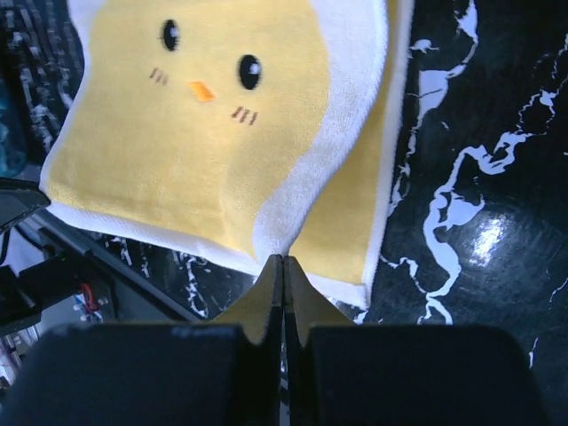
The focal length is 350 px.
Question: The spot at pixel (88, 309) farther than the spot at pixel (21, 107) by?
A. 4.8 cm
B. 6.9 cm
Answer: B

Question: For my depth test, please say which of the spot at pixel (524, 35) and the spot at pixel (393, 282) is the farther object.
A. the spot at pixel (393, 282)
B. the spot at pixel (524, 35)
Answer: A

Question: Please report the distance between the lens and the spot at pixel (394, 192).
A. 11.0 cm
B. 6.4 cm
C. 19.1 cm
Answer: C

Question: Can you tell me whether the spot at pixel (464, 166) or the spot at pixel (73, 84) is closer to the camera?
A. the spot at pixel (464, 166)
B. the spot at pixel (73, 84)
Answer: A

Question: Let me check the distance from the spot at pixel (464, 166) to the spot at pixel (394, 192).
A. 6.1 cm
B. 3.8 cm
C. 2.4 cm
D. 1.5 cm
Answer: B

